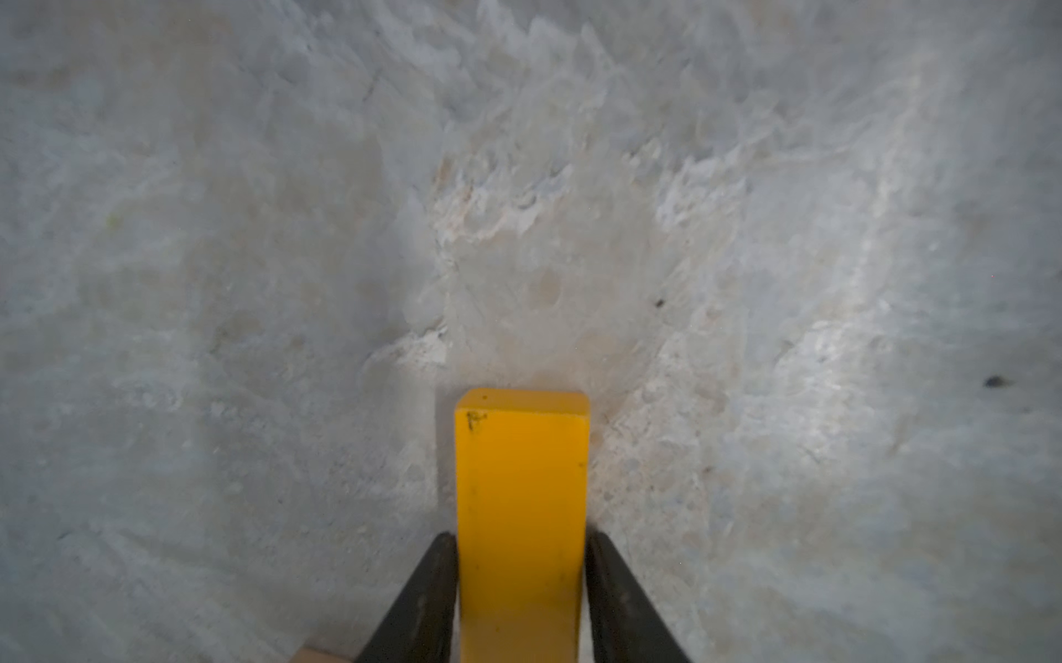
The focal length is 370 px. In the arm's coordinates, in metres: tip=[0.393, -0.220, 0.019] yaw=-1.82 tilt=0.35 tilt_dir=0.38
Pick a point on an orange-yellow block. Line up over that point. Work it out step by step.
Orange-yellow block: pixel (521, 487)
Where the gripper would land: (524, 547)
Error right in the picture ≈ 0.002 m
Error up in the picture ≈ 0.023 m
Picture right, in the arm's axes = (cos(yaw), sin(yaw)) = (cos(-1.82), sin(-1.82)) = (-0.247, -0.969)
Picture up, in the arm's axes = (-sin(yaw), cos(yaw)) = (0.969, -0.247)
Move = error right × picture right + error up × picture up = 0.002 × (-0.247, -0.969) + 0.023 × (0.969, -0.247) = (0.022, -0.008) m
Goal = tip + move = (0.393, -0.220) + (0.022, -0.008) = (0.415, -0.228) m
Length of the move = √(0.022² + (-0.008)²) = 0.023 m
Lined up to begin with (within 0.02 m)? 0.023 ≥ 0.02, so no
